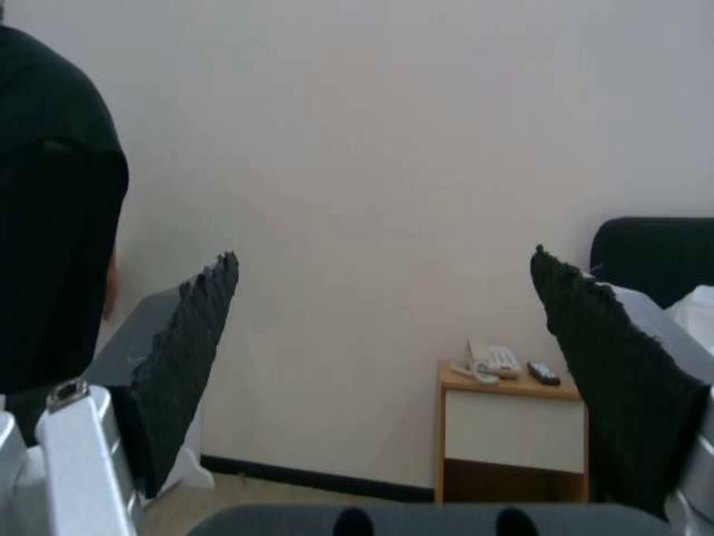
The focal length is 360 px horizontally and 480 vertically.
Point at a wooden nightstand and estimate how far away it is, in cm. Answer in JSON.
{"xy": [512, 438], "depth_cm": 99.3}
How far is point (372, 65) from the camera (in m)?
1.433
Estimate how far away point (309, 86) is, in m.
1.486
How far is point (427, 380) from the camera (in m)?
1.393
